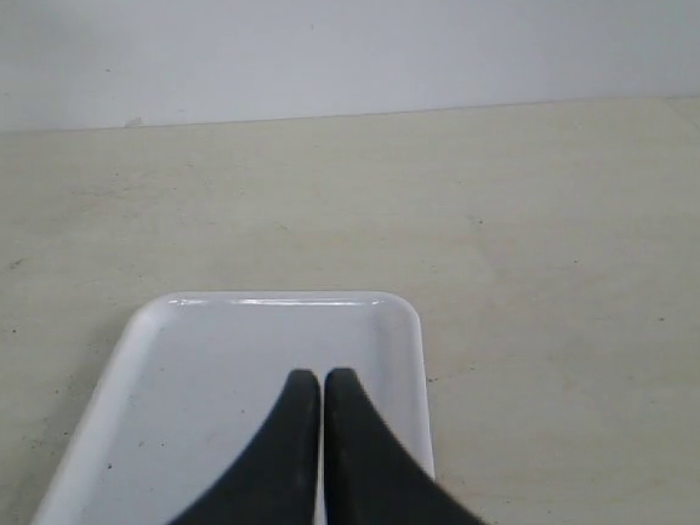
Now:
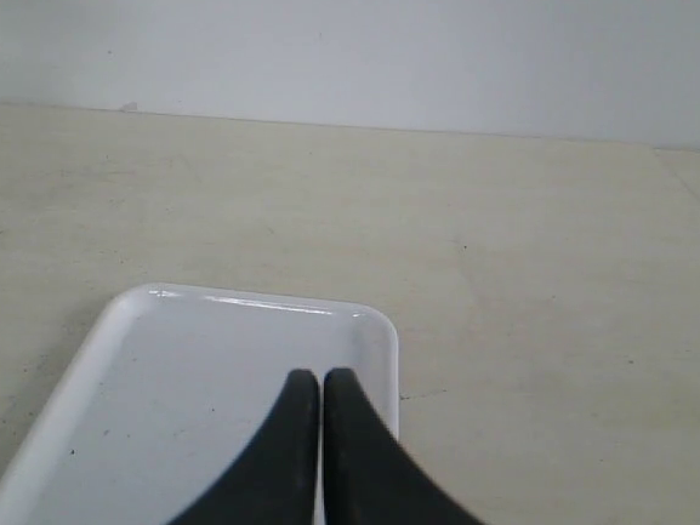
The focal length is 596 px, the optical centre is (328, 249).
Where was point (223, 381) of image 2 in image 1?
[250, 382]
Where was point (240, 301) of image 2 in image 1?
[259, 301]
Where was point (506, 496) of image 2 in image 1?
[544, 468]
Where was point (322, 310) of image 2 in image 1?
[341, 302]
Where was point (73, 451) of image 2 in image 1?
[110, 466]
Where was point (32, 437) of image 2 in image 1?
[68, 455]
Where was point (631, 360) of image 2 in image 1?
[661, 318]
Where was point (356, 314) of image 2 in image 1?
[375, 302]
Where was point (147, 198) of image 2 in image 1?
[159, 210]
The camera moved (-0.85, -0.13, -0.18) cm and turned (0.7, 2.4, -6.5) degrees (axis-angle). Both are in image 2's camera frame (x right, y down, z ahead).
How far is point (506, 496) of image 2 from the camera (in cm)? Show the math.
Same point in image 1: (544, 468)
Lens distortion: small
Without the rotation = (544, 468) rotated by (-0.7, -2.4, 6.5) degrees = (491, 495)
Shift in x = 491 − 506 = -15 px
Pixels from centre = 491 − 328 = 163 px
Depth = (focal length × move right − pixels from centre × move ahead) / shift = (596 × (-0.85) − 163 × (-0.18)) / (-15) = (-506.6 − (-29.34)) / (-15) = -477.26 / (-15) = 31.8 cm
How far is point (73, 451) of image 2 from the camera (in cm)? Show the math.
Same point in image 1: (110, 466)
Lens distortion: small
Without the rotation = (110, 466) rotated by (-0.7, -2.4, 6.5) degrees = (56, 450)
Shift in x = 56 − 73 = -17 px
Pixels from centre = 56 − 328 = -272 px
Depth = (focal length × move right − pixels from centre × move ahead) / shift = (596 × (-0.85) − (-272) × (-0.18)) / (-17) = (-506.6 − 48.96) / (-17) = -555.56 / (-17) = 32.7 cm
